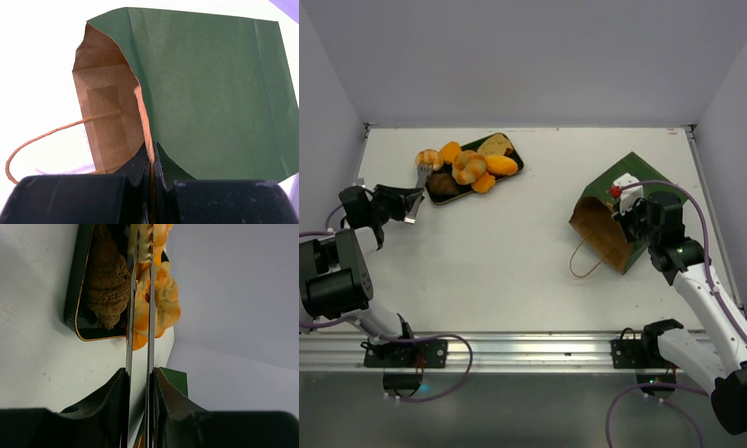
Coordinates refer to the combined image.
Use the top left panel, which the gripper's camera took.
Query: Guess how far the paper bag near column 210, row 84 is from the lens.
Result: 0.303 metres
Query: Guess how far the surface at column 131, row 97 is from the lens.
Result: 0.299 metres
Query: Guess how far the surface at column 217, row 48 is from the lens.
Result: 0.318 metres
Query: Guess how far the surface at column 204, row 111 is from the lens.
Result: 0.292 metres
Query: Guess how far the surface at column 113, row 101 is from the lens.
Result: 0.294 metres
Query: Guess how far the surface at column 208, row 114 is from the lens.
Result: 0.295 metres
